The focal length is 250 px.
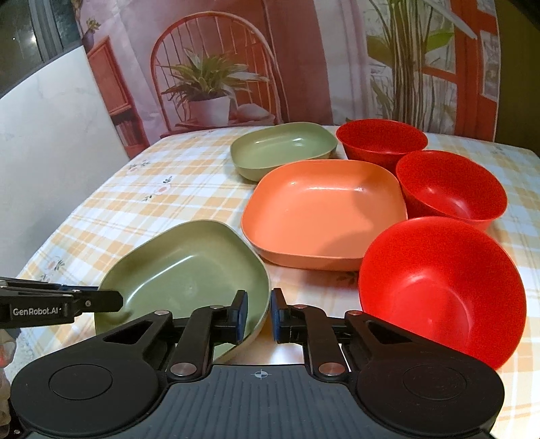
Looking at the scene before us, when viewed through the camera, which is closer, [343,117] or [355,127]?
[355,127]

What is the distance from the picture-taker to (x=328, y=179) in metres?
0.276

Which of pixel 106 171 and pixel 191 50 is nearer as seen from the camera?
pixel 191 50

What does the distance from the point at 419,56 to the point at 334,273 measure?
1.541 feet

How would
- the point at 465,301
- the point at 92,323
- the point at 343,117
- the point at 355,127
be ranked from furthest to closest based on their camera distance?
the point at 343,117 → the point at 355,127 → the point at 92,323 → the point at 465,301

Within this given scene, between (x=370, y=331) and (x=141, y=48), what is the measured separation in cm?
85.8

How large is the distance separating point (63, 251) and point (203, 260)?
29.8 cm

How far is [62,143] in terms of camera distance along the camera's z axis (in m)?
0.792

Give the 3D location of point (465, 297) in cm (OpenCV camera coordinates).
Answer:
(15.6, 4.5, 13.8)

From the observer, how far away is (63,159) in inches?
32.16

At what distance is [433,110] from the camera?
377 mm

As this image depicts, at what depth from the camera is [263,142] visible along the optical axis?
398 millimetres

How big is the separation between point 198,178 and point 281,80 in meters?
0.331

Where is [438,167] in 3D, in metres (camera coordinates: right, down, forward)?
(0.195, -0.074, 0.214)

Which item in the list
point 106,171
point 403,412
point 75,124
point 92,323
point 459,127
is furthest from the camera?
point 106,171

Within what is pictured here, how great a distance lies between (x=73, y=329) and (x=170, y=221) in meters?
0.183

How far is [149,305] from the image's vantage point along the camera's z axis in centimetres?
19.3

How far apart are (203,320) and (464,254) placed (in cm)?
18.0

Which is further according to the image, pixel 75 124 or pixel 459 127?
pixel 75 124

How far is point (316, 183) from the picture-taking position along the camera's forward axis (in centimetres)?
28.0

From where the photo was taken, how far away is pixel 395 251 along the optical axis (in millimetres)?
155

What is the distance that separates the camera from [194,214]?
1.011 feet

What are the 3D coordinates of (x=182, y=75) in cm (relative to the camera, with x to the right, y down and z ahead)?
(-21.3, -45.1, 58.1)
